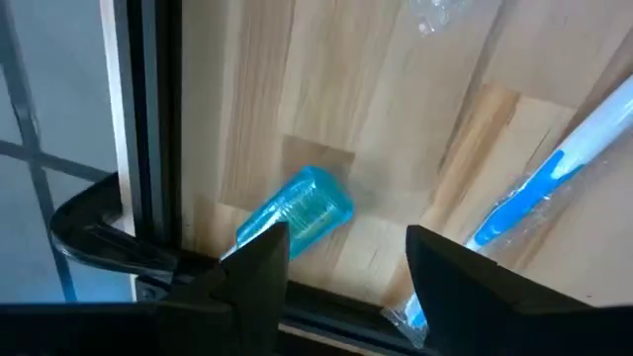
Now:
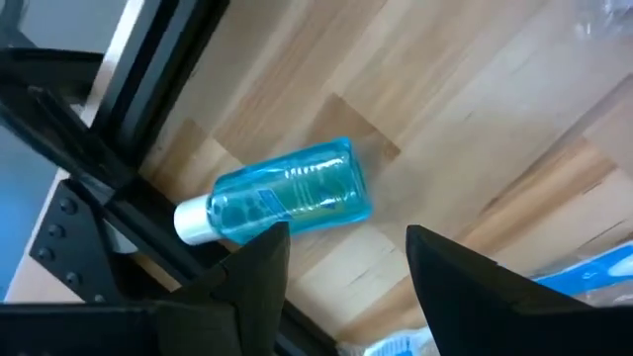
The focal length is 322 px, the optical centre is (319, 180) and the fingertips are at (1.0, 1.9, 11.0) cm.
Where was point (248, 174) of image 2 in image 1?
[256, 219]
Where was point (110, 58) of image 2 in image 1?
[122, 177]
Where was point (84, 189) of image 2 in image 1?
[153, 279]
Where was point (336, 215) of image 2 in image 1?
[330, 222]
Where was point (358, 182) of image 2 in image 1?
[331, 197]
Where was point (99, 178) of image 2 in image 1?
[158, 268]
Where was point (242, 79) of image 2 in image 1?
[218, 150]
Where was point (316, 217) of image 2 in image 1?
[317, 229]
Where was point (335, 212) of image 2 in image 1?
[327, 221]
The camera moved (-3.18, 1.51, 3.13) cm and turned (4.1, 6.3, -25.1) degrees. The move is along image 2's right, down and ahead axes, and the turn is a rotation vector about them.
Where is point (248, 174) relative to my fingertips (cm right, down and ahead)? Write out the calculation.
Match in image 1: (256, 219)
Lens distortion: small
Without the rotation = (256, 219) rotated by (-4.1, -6.3, 25.1) degrees = (202, 204)
Shift in x = 202 − 248 = -46 px
Pixels from centre = 202 − 319 = -117 px
Depth = (focal length × move right − pixels from centre × move ahead) / shift = (322 × (-3.18) − (-117) × 3.13) / (-46) = (-1023.96 − (-366.21)) / (-46) = -657.75 / (-46) = 14.3 cm
Right of the camera = (x − centre x) × depth / focal length = (248 − 319) × 14.3 / 322 = -3.2 cm
Down from the camera = (y − centre y) × depth / focal length = (174 − 180) × 14.3 / 322 = -0.3 cm
From the fingertips = (right, down, depth) − fingertips = (-3.2, -0.3, 14.3) − (1.0, 1.9, 11.0) = (-4.2, -2.2, 3.3) cm
Is that point where the fingertips would close? no
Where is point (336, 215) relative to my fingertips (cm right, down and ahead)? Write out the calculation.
Match in image 1: (330, 222)
Lens distortion: small
Without the rotation = (330, 222) rotated by (-4.1, -6.3, 25.1) degrees = (271, 238)
Shift in x = 271 − 336 = -65 px
Pixels from centre = 271 − 319 = -48 px
Depth = (focal length × move right − pixels from centre × move ahead) / shift = (322 × (-3.18) − (-48) × 3.13) / (-65) = (-1023.96 − (-150.24)) / (-65) = -873.72 / (-65) = 13.4 cm
Right of the camera = (x − centre x) × depth / focal length = (336 − 319) × 13.4 / 322 = 0.7 cm
Down from the camera = (y − centre y) × depth / focal length = (215 − 180) × 13.4 / 322 = 1.5 cm
From the fingertips = (right, down, depth) − fingertips = (0.7, 1.5, 13.4) − (1.0, 1.9, 11.0) = (-0.3, -0.4, 2.4) cm
Is that point where the fingertips would close? no
